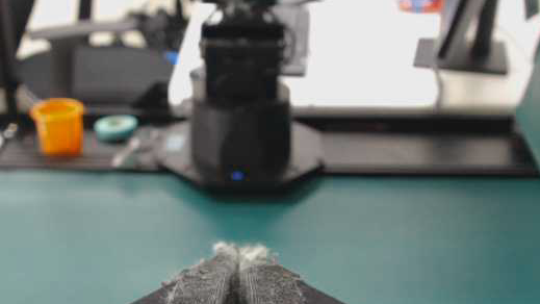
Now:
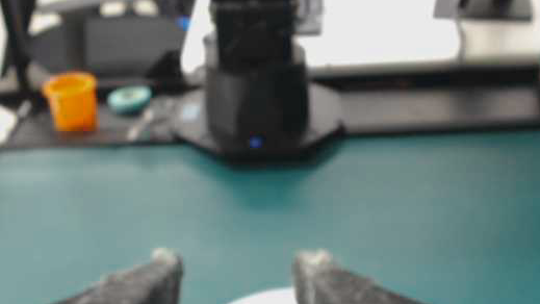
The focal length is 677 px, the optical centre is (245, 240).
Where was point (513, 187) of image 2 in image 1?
[483, 232]
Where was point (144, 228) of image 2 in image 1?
[124, 253]
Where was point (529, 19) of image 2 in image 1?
[504, 73]
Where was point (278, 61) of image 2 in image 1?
[263, 99]
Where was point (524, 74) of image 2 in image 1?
[499, 125]
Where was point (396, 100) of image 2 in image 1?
[375, 143]
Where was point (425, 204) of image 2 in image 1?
[398, 244]
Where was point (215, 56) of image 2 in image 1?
[203, 90]
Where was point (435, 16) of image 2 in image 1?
[415, 64]
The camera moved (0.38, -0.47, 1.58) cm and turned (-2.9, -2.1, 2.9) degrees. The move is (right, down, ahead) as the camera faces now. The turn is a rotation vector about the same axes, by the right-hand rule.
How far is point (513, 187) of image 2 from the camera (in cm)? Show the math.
In image 1: (483, 232)
Lens distortion: small
With the camera's turn undone = (483, 232) rotated by (2.9, 2.1, -2.9) degrees = (510, 184)
Shift in x = 510 - 513 = -3 px, too small to triangulate
Depth: about 70.9 cm
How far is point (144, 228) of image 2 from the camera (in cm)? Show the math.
In image 1: (124, 253)
Lens distortion: small
With the camera's turn undone = (124, 253) rotated by (2.9, 2.1, -2.9) degrees = (149, 224)
Shift in x = 149 - 144 = 5 px, too small to triangulate
Depth: about 68.4 cm
